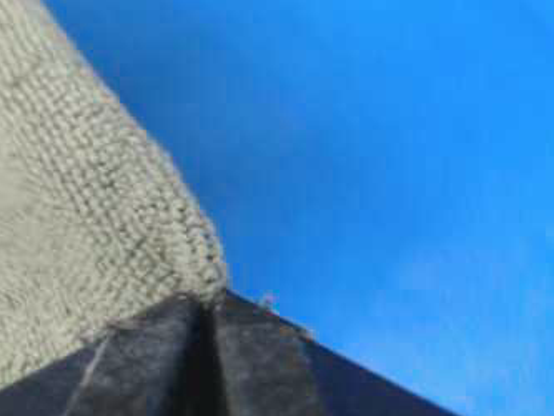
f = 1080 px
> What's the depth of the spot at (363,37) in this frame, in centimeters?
27.3
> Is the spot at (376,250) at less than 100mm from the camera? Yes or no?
no
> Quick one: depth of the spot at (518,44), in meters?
0.274
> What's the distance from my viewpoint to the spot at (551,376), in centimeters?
28.1
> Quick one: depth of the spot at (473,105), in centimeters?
27.6
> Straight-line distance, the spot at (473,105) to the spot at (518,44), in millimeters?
18
